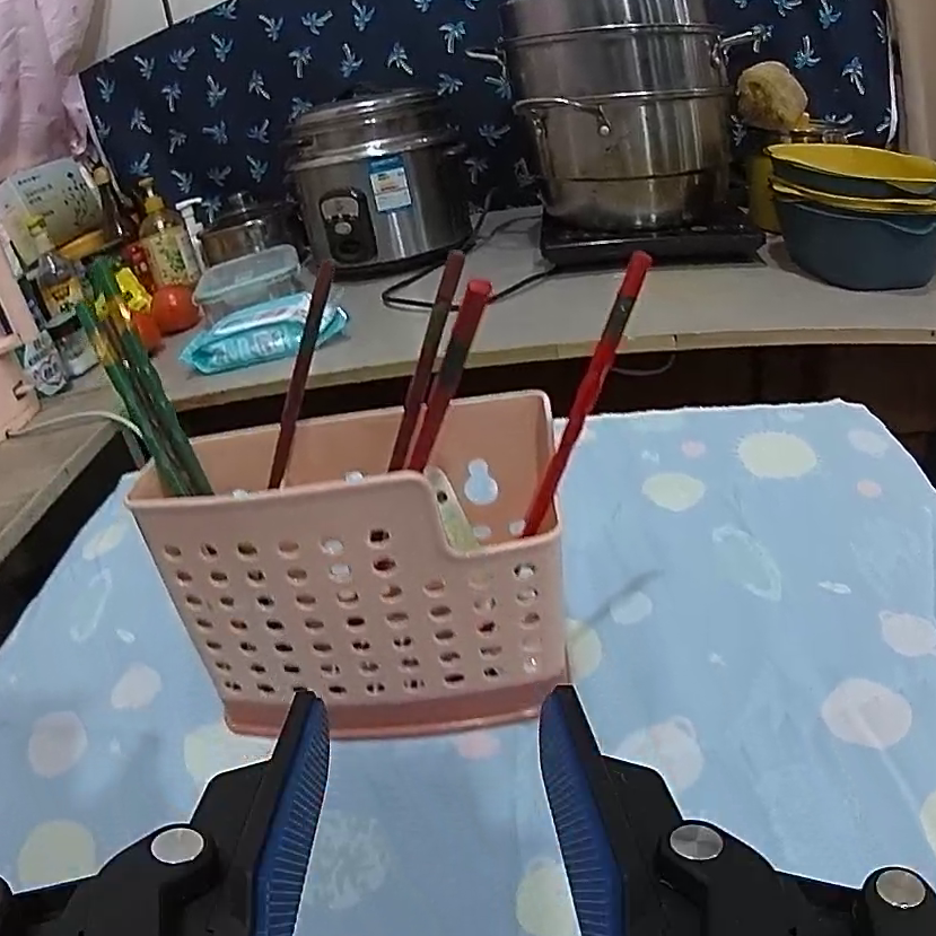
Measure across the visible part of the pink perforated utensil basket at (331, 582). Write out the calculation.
Actual size ≈ 15.9 cm
Edges: (333, 416), (373, 737)
Size in pixels = sqrt((373 - 333)^2 + (737 - 416)^2) = 323 px
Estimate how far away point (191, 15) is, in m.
1.02
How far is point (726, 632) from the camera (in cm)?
35.4
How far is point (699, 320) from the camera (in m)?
0.64
